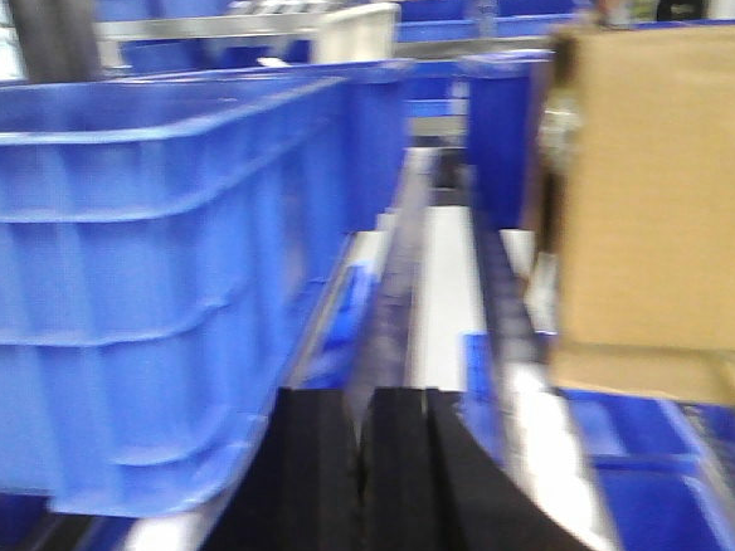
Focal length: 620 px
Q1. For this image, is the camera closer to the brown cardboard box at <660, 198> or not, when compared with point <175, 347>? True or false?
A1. False

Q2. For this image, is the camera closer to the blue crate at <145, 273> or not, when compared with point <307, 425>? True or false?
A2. False

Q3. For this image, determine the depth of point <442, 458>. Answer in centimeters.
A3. 9.3 centimeters

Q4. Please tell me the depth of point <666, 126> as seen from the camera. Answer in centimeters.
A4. 29.0 centimeters

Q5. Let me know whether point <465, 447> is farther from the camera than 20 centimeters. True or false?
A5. False

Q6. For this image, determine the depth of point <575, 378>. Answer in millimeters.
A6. 348 millimeters

